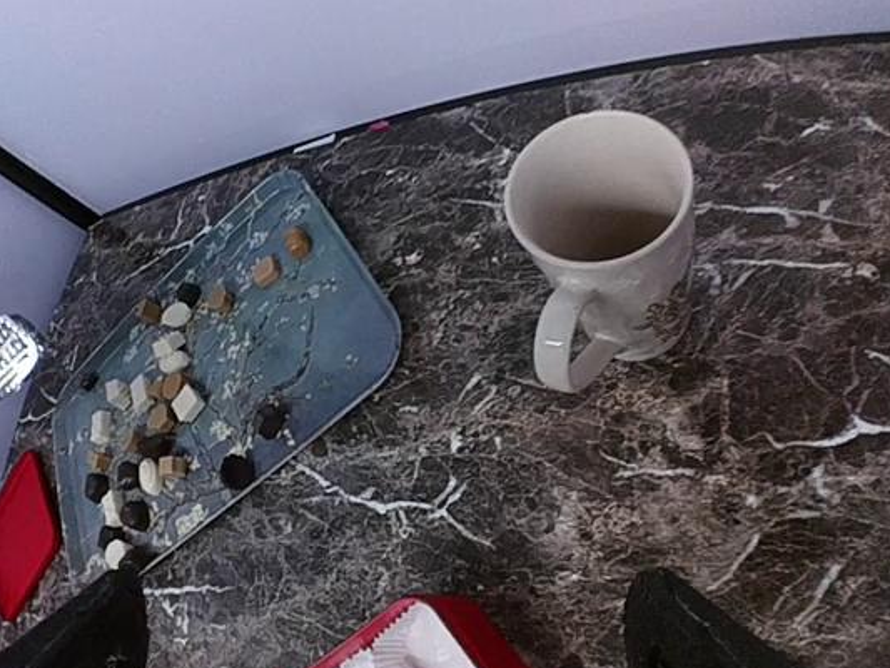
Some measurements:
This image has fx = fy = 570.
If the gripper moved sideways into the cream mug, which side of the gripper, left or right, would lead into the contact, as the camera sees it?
right

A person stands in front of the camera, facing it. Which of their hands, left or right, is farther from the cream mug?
right

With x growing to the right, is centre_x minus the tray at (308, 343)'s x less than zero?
no

